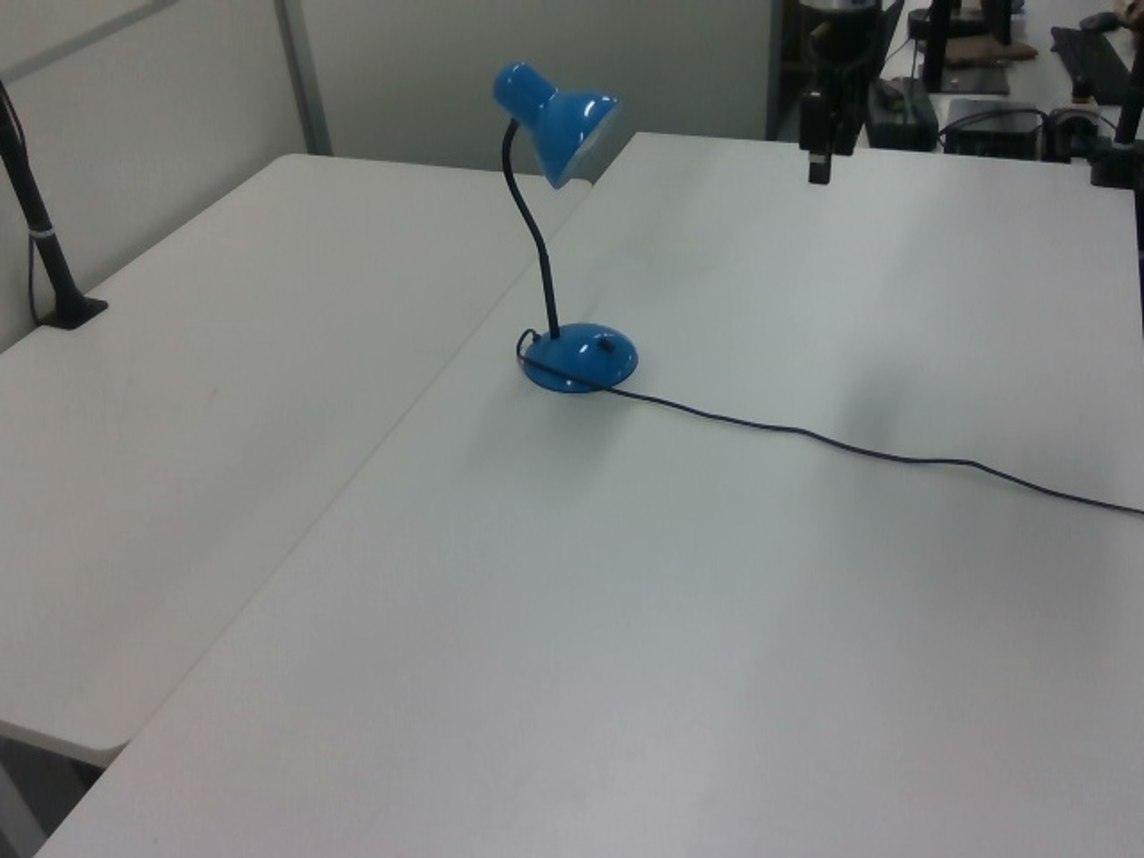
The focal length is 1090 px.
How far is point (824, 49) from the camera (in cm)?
104.9
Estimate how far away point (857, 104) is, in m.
1.13
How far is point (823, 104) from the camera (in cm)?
104.9
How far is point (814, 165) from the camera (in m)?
1.11
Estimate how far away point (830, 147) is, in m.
1.09
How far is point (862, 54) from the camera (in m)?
1.05
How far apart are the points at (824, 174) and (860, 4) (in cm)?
17.0
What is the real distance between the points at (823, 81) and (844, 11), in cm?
6.7
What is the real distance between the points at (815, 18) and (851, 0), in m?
0.04
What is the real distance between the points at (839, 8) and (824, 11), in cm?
2.2
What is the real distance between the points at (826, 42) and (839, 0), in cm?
4.2
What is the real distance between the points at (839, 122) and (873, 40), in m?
0.08
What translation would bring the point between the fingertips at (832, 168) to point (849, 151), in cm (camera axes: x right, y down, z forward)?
2.3, -2.3, 1.7
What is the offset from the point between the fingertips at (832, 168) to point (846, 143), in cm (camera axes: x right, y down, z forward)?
1.9, -3.0, 1.5
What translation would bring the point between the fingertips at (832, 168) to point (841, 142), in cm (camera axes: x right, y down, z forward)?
1.4, -3.3, 1.7
